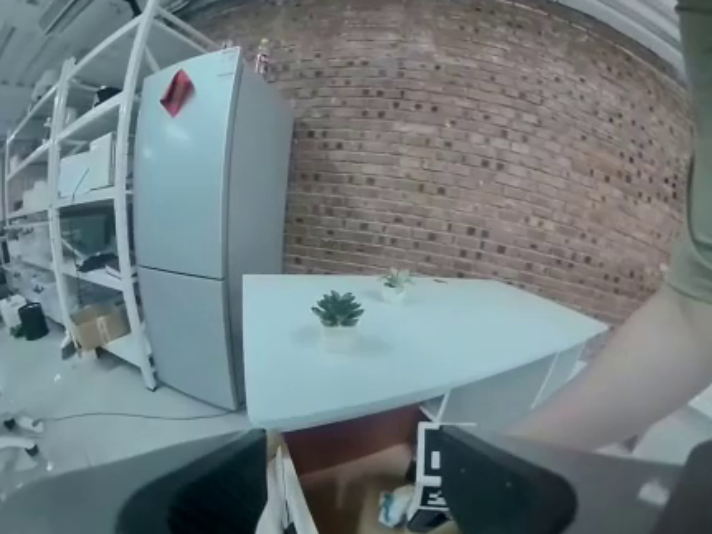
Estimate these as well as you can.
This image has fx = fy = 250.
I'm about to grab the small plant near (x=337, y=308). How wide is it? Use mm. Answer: 62 mm wide.
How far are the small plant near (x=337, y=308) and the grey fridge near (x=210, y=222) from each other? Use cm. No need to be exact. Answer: It's about 69 cm.
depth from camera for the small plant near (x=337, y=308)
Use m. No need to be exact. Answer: Its depth is about 0.35 m.
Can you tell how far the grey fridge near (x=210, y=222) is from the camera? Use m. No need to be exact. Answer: About 0.78 m.
